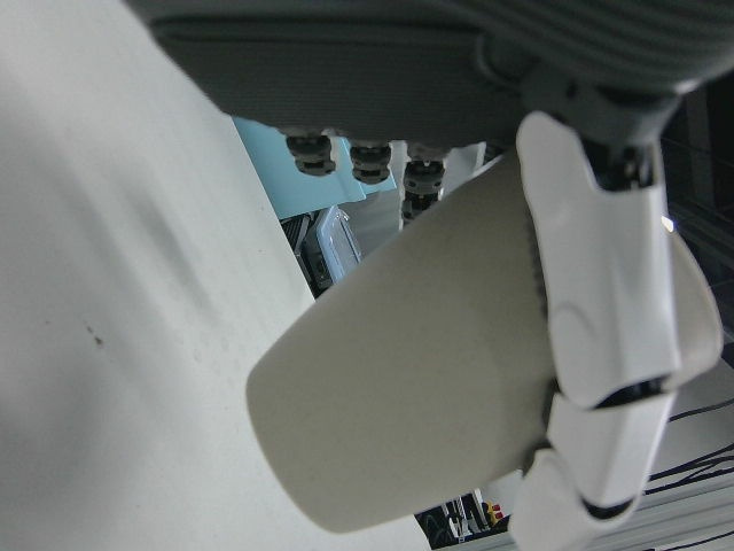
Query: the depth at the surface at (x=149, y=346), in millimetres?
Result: 240 mm or so.
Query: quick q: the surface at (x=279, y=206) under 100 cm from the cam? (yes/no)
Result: Yes
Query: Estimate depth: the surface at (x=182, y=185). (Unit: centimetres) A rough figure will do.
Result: Maybe 33 cm.
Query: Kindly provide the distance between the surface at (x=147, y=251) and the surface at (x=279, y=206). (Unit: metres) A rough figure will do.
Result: The distance is about 0.27 m.
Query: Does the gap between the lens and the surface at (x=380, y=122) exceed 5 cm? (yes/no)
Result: Yes
